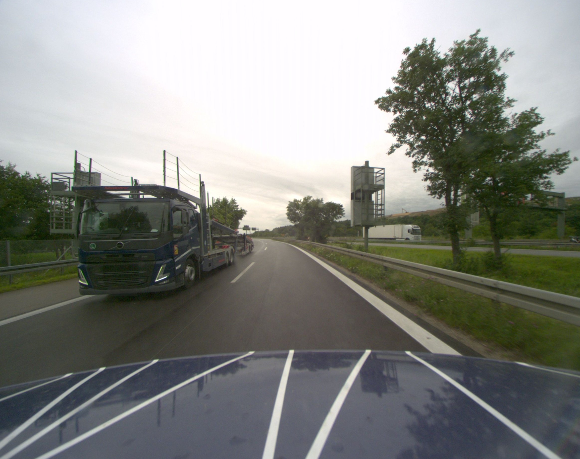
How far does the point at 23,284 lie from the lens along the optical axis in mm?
9235

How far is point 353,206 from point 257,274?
7221 mm

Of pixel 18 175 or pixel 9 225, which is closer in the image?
pixel 9 225

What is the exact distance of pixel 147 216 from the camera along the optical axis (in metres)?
7.61

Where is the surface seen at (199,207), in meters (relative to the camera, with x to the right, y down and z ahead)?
(-3.19, -0.77, 8.05)

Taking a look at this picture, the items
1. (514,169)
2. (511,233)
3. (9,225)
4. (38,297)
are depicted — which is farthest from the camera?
(9,225)

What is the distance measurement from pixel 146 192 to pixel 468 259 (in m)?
11.2

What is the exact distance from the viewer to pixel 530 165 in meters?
12.7

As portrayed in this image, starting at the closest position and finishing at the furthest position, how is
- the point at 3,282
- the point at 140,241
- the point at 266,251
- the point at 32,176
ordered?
the point at 140,241 < the point at 3,282 < the point at 266,251 < the point at 32,176

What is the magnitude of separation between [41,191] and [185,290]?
42714 mm

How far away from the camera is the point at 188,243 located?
276 inches

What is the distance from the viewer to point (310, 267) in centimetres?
1119

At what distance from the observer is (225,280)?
8.88 m

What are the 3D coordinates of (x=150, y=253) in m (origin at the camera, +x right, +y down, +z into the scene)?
(-3.56, 0.62, 5.78)

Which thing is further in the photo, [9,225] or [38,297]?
[9,225]

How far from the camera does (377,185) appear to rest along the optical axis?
41.9 ft

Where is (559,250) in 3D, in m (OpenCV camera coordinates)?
(20.17, 1.62, 16.74)

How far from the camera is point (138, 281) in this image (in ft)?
19.1

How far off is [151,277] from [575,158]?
20796 mm

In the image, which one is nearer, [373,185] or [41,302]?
[41,302]

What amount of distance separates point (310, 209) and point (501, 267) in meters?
25.0

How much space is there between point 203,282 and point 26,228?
3496 cm

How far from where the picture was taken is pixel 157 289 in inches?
227
